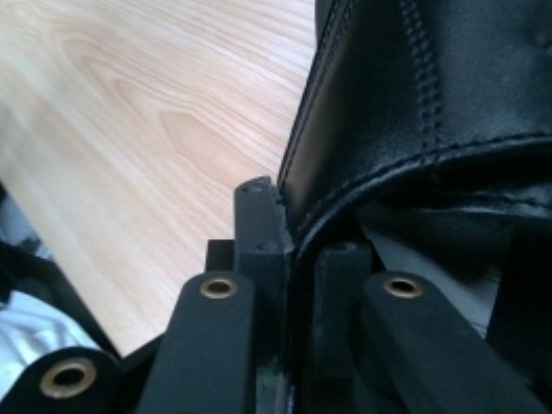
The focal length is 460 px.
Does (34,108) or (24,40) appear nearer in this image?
(34,108)

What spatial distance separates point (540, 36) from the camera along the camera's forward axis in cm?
7.7

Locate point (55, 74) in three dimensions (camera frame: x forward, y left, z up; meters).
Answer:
(0.356, 0.180, 0.108)

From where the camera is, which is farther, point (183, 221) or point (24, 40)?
point (24, 40)

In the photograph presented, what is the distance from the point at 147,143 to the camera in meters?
0.285

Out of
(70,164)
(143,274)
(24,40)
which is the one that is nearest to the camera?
(143,274)

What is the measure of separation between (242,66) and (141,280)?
138 mm

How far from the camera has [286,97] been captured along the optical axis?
238 mm

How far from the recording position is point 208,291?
0.242 feet

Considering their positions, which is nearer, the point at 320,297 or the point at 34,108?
the point at 320,297

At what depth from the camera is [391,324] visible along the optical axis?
2.56 inches

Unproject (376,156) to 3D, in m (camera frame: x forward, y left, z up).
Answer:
(0.080, -0.017, 0.009)

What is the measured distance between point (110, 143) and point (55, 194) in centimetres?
6.2

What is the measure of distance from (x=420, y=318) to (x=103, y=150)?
0.283m

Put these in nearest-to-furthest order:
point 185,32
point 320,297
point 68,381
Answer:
1. point 68,381
2. point 320,297
3. point 185,32

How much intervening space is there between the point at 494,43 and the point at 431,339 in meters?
0.050

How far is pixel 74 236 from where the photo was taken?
0.999ft

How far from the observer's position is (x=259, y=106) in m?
0.247

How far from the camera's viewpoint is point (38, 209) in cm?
33.2

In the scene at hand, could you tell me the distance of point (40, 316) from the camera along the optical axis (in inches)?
12.64

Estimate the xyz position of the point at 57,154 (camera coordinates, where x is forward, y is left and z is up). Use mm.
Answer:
(333, 165, 40)

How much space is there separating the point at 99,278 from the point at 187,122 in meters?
0.113

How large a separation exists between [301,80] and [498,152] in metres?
0.175
